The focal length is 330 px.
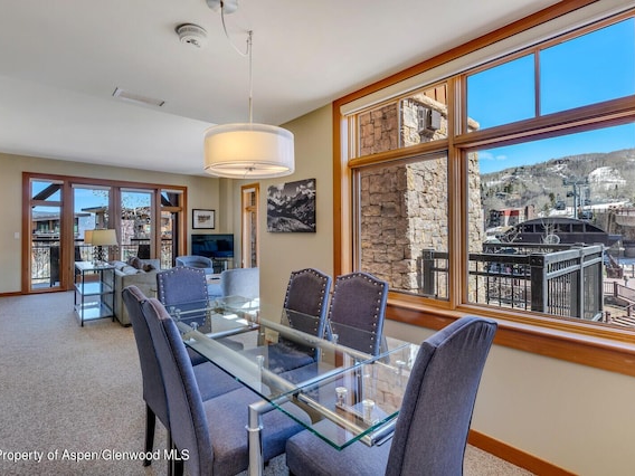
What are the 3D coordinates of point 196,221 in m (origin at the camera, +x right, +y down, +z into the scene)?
(-3.12, -0.42, 8.42)

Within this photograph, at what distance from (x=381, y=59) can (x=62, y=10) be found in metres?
2.01

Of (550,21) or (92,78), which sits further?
(92,78)

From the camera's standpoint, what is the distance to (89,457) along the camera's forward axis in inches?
76.6

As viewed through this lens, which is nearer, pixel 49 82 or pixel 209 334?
pixel 209 334

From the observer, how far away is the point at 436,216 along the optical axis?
2.71 meters

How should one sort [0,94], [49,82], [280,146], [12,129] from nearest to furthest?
[280,146]
[49,82]
[0,94]
[12,129]

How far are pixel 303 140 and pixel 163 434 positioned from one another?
287 cm

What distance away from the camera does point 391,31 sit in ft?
6.98

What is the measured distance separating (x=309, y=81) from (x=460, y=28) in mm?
1158

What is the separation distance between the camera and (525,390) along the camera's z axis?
1.98m

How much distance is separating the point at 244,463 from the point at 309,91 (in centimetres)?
275

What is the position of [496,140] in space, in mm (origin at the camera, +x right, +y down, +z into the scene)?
(1179, -645, 2232)

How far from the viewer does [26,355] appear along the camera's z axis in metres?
3.43

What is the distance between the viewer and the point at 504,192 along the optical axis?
230 centimetres

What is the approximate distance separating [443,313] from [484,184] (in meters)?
0.95

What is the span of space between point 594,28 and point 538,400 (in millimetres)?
2093

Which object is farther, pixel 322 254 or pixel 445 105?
pixel 322 254

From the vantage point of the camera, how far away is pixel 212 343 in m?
2.05

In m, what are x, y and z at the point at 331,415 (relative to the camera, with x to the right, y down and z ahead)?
(0.05, 0.69, 1.29)

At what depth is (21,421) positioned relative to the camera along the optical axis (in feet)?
7.45

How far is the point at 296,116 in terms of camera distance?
11.8 ft

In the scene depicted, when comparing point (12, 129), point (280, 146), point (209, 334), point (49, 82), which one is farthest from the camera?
point (12, 129)
